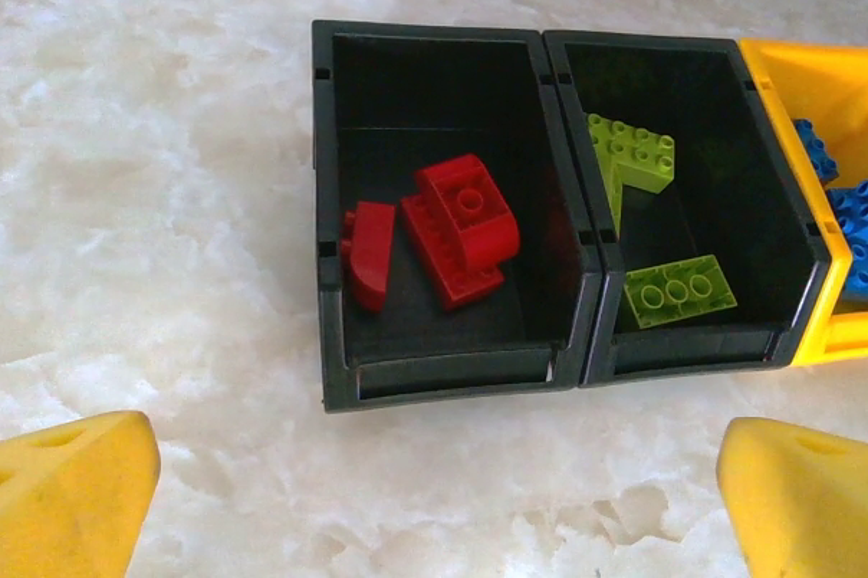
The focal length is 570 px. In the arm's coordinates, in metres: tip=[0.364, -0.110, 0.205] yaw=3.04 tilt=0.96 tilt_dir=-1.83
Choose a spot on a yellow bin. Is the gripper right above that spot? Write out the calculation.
Yellow bin: at (847, 89)
Where the gripper would land: (347, 500)
Error right in the image ≈ 0.293 m
Error up in the image ≈ 0.239 m
Image right, in the arm's axes = (cos(yaw), sin(yaw)) = (cos(3.04), sin(3.04)) = (-0.995, 0.101)
Image up, in the arm's axes = (-sin(yaw), cos(yaw)) = (-0.101, -0.995)
Move = error right × image right + error up × image up = 0.293 × (-0.995, 0.101) + 0.239 × (-0.101, -0.995) = (-0.316, -0.208) m
New position = tip + move = (0.364, -0.110) + (-0.316, -0.208) = (0.048, -0.318) m
Length of the move = √((-0.316)² + (-0.208)²) = 0.378 m
Lined up (within 0.02 m)? 0.378 ≥ 0.02, so no
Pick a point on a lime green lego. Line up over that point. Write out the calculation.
Lime green lego: at (664, 294)
Where the gripper would land: (347, 500)
Error right in the image ≈ 0.161 m
Error up in the image ≈ 0.104 m
Image right, in the arm's axes = (cos(yaw), sin(yaw)) = (cos(3.04), sin(3.04)) = (-0.995, 0.101)
Image up, in the arm's axes = (-sin(yaw), cos(yaw)) = (-0.101, -0.995)
Move = error right × image right + error up × image up = 0.161 × (-0.995, 0.101) + 0.104 × (-0.101, -0.995) = (-0.171, -0.087) m
New position = tip + move = (0.364, -0.110) + (-0.171, -0.087) = (0.193, -0.197) m
Length of the move = √((-0.171)² + (-0.087)²) = 0.192 m
Lined up to begin with (within 0.02 m)? 0.192 ≥ 0.02, so no
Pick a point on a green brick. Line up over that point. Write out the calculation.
Green brick: at (641, 153)
Where the gripper would land: (347, 500)
Error right in the image ≈ 0.161 m
Error up in the image ≈ 0.195 m
Image right, in the arm's axes = (cos(yaw), sin(yaw)) = (cos(3.04), sin(3.04)) = (-0.995, 0.101)
Image up, in the arm's axes = (-sin(yaw), cos(yaw)) = (-0.101, -0.995)
Move = error right × image right + error up × image up = 0.161 × (-0.995, 0.101) + 0.195 × (-0.101, -0.995) = (-0.180, -0.178) m
New position = tip + move = (0.364, -0.110) + (-0.180, -0.178) = (0.184, -0.288) m
Length of the move = √((-0.180)² + (-0.178)²) = 0.253 m
Lined up to begin with (within 0.02 m)? 0.253 ≥ 0.02, so no
